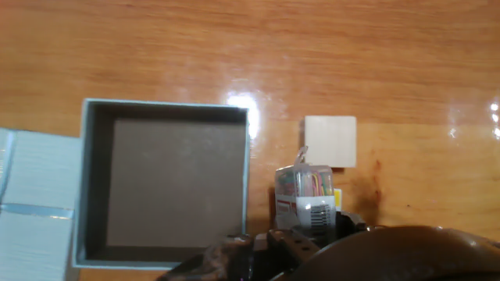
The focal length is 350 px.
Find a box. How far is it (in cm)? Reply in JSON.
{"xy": [162, 203], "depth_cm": 37.5}
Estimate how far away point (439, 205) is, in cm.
38.7
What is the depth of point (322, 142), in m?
0.34
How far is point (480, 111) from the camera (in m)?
0.40
